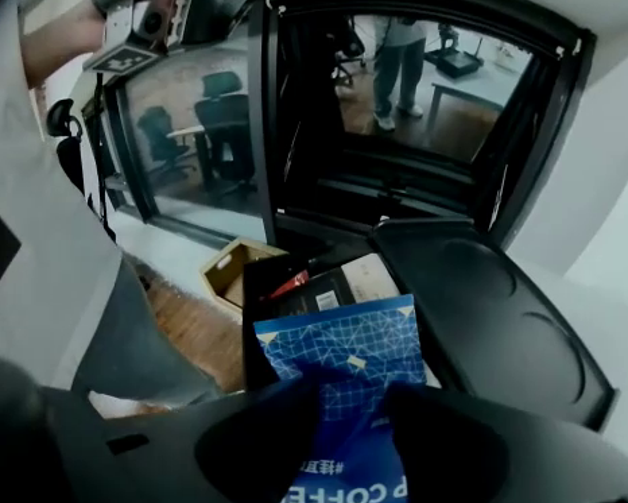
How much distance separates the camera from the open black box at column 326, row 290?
184 millimetres.
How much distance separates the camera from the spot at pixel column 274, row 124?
694 millimetres.
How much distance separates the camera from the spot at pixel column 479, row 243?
172 millimetres.
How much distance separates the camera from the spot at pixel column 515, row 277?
134 millimetres.
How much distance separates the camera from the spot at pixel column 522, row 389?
64 millimetres.
